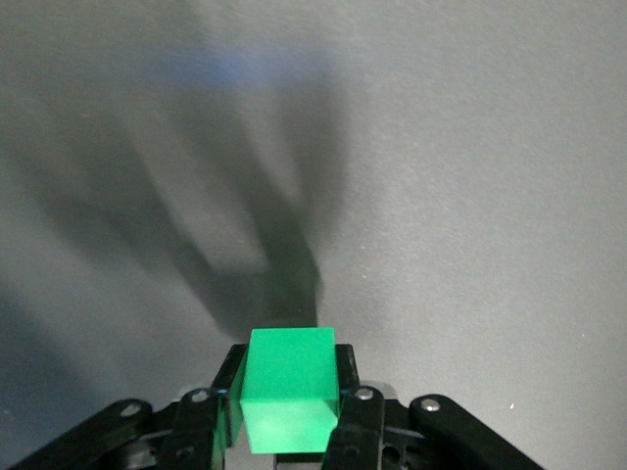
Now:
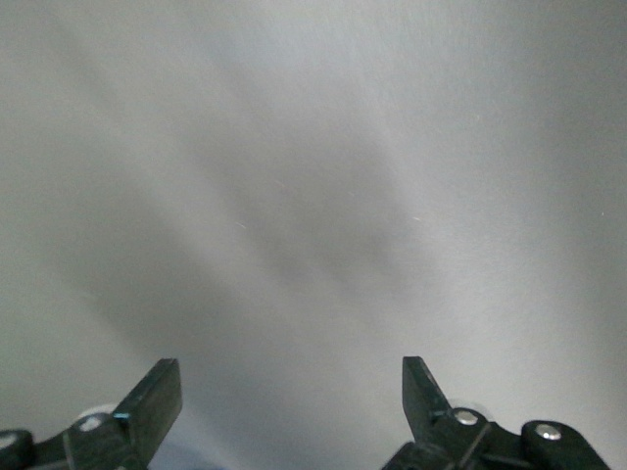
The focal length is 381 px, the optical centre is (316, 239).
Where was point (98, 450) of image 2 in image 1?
on the gripper
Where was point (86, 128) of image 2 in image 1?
out of view
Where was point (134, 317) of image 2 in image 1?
out of view
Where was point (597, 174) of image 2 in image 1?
out of view
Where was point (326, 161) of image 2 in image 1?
out of view
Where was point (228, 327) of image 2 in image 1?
out of view
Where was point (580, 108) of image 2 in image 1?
out of view
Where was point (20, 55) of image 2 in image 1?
out of view
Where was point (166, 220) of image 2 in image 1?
out of view
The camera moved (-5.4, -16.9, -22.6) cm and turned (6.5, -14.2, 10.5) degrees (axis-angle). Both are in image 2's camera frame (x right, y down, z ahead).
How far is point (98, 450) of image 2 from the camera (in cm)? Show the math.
Match in image 1: it moves with the camera, so can't triangulate
Depth by eye ≈ 9.4 cm
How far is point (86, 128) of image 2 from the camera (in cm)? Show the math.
Match in image 1: out of view, so can't triangulate
Depth by eye ≈ 27.0 cm
